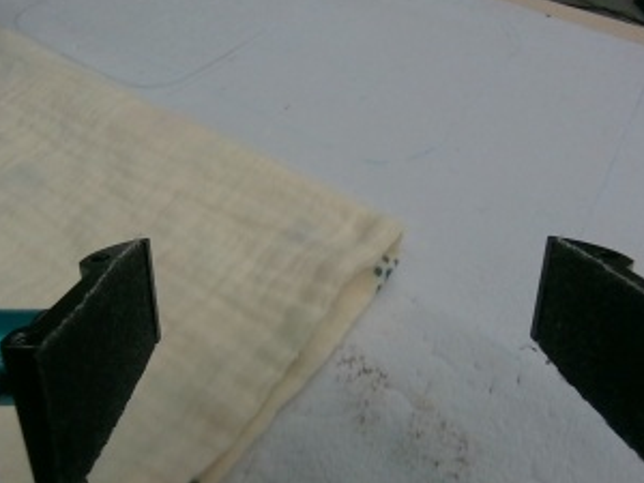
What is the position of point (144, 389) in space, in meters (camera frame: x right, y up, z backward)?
(-0.055, -0.046, -0.142)

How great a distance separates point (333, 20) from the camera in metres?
0.299

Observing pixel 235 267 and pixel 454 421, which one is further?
pixel 235 267

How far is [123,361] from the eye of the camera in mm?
84

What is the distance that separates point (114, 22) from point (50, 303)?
0.678 feet

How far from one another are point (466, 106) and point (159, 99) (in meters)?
0.159

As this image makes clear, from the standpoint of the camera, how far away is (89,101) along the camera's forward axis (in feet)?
0.764

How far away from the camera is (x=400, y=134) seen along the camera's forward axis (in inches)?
9.03

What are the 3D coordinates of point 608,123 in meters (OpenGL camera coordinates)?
(0.145, 0.060, -0.244)

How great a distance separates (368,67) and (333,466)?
0.211 meters

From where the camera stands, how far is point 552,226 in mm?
197

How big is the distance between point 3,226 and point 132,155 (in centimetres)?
6.1

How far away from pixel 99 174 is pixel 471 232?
0.525 feet

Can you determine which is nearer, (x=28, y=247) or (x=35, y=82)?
(x=28, y=247)

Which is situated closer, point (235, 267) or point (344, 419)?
point (344, 419)

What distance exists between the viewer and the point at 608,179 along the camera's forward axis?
217 mm

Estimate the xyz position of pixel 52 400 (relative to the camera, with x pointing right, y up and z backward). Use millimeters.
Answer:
(-37, -22, -61)

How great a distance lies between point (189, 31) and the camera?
0.925ft

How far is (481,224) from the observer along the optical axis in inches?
7.69

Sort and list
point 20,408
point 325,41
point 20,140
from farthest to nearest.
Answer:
point 325,41
point 20,140
point 20,408

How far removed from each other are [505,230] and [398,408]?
90mm

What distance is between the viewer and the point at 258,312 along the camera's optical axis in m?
0.162

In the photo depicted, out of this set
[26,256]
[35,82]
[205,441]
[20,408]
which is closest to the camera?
[20,408]
